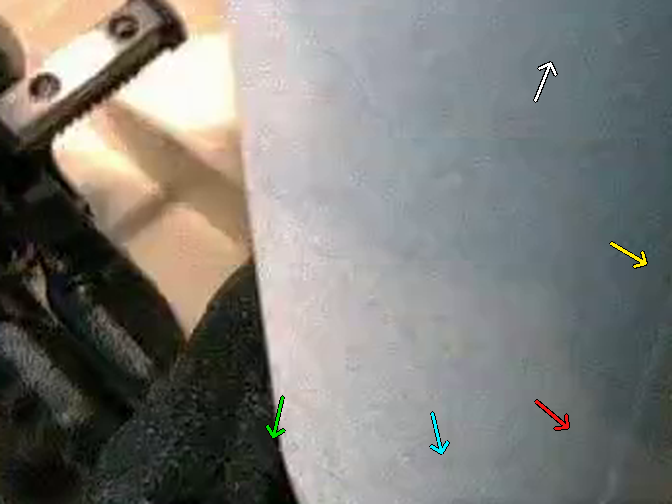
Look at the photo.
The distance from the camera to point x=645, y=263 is 5 centimeters.
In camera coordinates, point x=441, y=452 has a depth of 6 centimeters.
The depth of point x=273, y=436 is 8 centimeters.
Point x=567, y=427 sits 6 centimeters from the camera.
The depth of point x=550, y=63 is 4 centimeters.
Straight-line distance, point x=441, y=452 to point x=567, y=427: 1 centimeter.
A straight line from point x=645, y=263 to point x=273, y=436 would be 4 centimeters long.
